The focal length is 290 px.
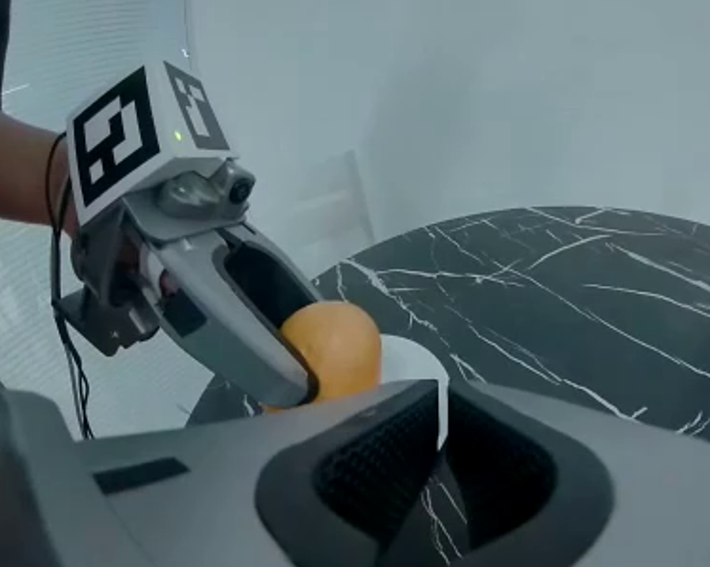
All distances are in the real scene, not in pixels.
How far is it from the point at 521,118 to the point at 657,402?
1.994ft

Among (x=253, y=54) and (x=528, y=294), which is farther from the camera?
(x=253, y=54)

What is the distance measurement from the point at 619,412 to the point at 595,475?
185mm

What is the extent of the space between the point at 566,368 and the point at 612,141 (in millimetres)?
545

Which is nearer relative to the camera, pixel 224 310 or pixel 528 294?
pixel 224 310

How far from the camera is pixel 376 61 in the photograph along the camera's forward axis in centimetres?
63.4

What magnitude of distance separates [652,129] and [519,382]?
60.5 centimetres

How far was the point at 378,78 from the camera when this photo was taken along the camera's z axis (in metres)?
0.657

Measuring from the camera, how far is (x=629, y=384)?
15.5 cm

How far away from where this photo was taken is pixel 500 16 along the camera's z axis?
1.307 ft

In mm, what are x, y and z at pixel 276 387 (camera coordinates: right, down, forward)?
(-37, 47, 135)

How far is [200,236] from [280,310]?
3.09 inches

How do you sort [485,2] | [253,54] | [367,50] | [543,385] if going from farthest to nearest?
[253,54]
[367,50]
[485,2]
[543,385]

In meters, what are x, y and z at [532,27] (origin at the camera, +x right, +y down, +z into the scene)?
(0.331, -0.536, 0.371)

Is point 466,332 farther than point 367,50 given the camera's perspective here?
No

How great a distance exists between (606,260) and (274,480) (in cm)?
41.7

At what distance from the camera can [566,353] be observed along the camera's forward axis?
0.205 metres

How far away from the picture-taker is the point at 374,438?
7.6 cm

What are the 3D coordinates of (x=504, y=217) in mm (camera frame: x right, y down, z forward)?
(278, -124, 482)

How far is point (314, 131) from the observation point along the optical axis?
33.42 inches

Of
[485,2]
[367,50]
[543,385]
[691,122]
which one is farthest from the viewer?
[367,50]

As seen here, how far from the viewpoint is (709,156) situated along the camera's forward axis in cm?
24.9

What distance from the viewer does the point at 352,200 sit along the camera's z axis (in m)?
0.905
